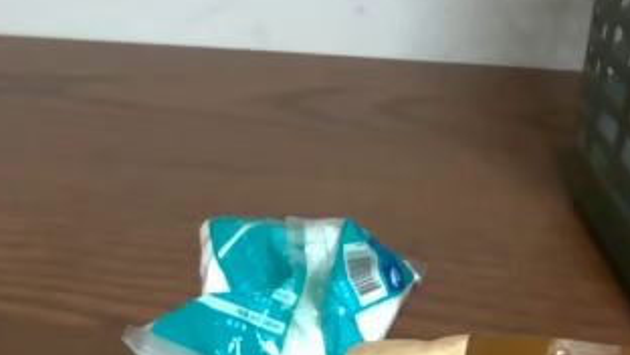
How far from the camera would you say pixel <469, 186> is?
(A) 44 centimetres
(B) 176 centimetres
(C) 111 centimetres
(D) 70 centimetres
A
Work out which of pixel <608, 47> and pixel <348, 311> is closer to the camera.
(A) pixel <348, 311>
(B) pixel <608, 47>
A
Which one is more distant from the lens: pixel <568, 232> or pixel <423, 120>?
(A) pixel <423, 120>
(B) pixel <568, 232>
A
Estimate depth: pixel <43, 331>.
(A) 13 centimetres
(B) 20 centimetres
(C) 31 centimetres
C
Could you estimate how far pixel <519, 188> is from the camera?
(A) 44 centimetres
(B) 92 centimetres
A
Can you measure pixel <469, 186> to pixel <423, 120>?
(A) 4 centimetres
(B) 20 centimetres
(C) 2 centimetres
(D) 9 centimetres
D
